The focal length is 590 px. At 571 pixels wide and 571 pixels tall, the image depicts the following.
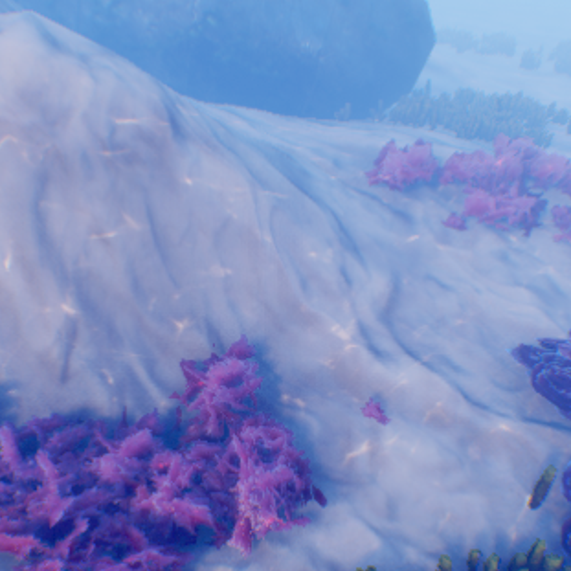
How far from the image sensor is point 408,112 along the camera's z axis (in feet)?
60.8

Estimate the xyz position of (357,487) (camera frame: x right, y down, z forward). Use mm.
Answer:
(888, 2542, 7108)

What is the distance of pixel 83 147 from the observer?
774 centimetres

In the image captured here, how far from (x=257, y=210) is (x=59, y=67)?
3.23 meters

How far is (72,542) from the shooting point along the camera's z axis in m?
5.96

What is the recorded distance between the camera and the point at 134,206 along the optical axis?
7932 millimetres

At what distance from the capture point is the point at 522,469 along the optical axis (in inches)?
301

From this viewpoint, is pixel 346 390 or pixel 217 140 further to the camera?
pixel 217 140

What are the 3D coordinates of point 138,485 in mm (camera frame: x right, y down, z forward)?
(-1675, 2289, 6386)

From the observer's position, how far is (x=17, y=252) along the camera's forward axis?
7394 mm

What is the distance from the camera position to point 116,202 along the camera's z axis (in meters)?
7.83

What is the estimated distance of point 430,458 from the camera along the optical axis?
759 centimetres

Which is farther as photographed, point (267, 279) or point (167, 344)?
point (267, 279)

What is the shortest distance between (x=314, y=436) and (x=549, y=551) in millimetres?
3021

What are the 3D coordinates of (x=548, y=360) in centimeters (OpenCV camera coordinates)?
(397, 119, 899)

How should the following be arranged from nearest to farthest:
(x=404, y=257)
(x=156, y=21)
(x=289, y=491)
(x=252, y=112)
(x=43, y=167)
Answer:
(x=289, y=491) → (x=43, y=167) → (x=404, y=257) → (x=252, y=112) → (x=156, y=21)

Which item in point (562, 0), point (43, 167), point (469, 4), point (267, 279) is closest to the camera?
point (43, 167)

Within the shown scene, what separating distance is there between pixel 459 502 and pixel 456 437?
41.1 inches

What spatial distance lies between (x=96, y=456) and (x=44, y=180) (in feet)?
11.6

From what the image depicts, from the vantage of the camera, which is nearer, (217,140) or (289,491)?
(289,491)

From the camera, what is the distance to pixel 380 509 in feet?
22.6

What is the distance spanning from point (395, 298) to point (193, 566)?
5.52m

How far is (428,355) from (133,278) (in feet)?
15.0
